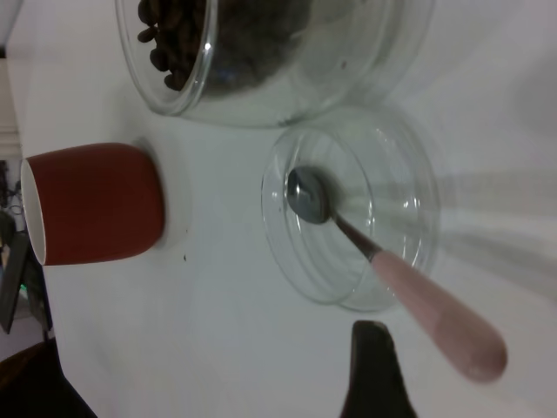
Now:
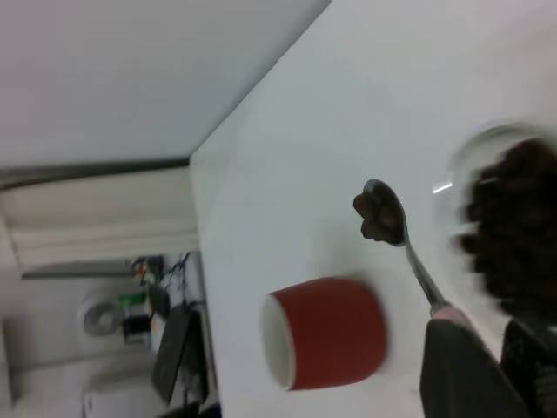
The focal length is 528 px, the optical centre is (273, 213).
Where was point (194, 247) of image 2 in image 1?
[16, 151]
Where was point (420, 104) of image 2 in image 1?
out of view
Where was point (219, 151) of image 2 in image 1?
[27, 34]
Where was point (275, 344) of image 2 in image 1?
[37, 219]
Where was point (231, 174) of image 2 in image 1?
[38, 59]
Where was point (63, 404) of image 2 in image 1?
out of view
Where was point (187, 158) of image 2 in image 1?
[3, 49]
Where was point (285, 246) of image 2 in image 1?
[84, 131]
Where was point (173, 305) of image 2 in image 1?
[18, 230]
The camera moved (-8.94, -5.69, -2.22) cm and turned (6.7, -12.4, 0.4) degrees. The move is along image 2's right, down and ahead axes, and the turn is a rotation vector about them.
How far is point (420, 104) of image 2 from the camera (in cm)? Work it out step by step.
Match in image 1: out of view, so can't triangulate
Depth by eye ≈ 36.2 cm
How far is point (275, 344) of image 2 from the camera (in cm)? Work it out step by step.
Match in image 1: (37, 219)
Lens distortion: small
Without the rotation = (37, 219) rotated by (-6.7, 12.4, -0.4) degrees = (163, 280)
Shift in x = 163 − 275 = -112 px
Pixels from centre = 163 − 273 = -110 px
Depth = (focal length × move right − pixels from centre × move ahead) / shift = (528 × (-8.94) − (-110) × (-2.22)) / (-112) = (-4720.32 − 244.2) / (-112) = -4964.52 / (-112) = 44.3 cm
